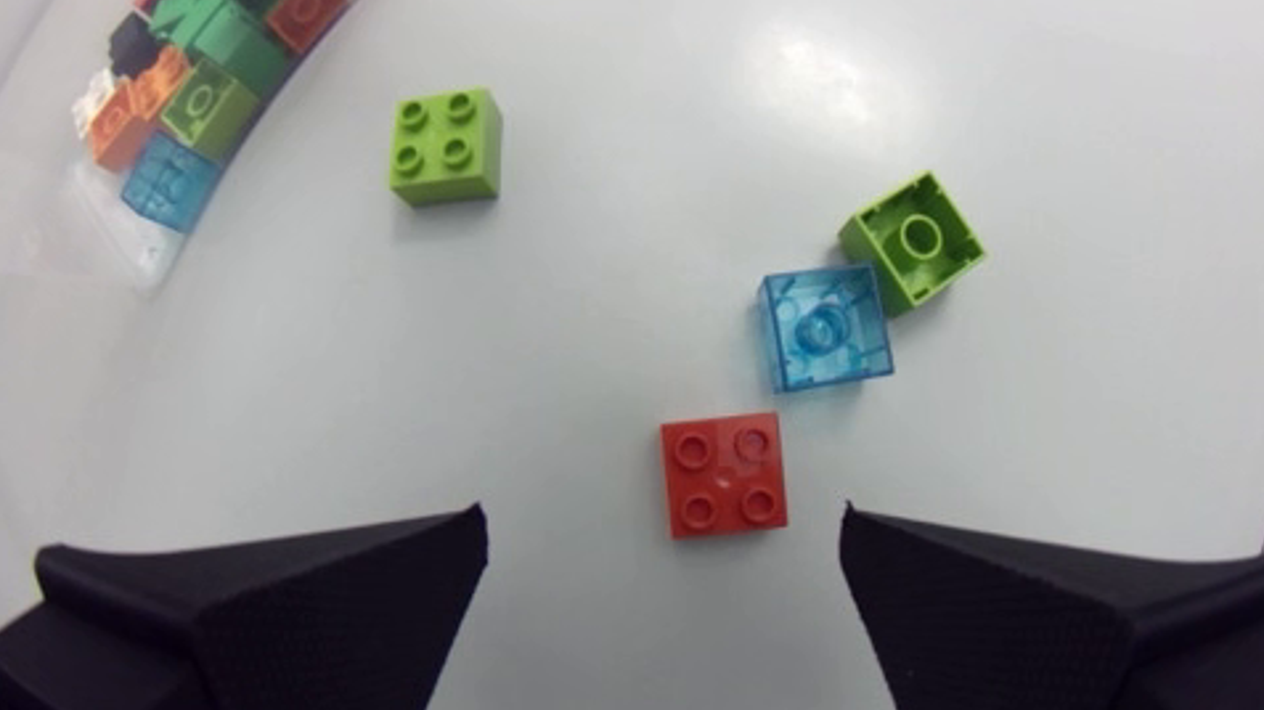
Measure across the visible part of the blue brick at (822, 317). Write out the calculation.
Actual size ≈ 3.2 cm
Endpoints: (814, 267), (833, 385)
Size in pixels = √((833 - 814)² + (385 - 267)²) = 120 px
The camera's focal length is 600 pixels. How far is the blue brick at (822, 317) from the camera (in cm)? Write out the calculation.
Depth = focal length × actual size / size in pixels = 600 × 3.2 / 120 = 16.0 cm
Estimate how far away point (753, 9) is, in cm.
18.9
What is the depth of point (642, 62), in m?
0.188
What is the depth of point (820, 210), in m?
0.182
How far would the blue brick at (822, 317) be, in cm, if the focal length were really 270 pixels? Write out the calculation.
Depth = focal length × actual size / size in pixels = 270 × 3.2 / 120 = 7.2 cm
